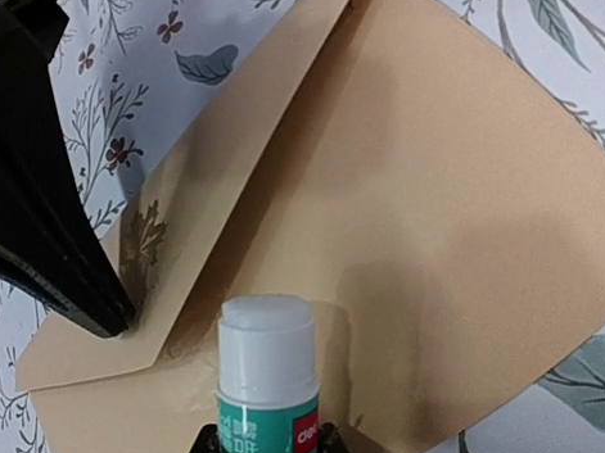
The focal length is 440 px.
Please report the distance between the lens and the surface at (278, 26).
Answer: 4.5 inches.
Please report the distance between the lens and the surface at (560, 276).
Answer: 3.0 inches.
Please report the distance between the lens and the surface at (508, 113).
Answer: 3.3 inches.
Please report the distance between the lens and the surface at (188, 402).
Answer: 4.6 inches.
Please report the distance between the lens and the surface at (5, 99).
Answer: 3.1 inches.
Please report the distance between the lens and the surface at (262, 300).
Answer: 3.1 inches.
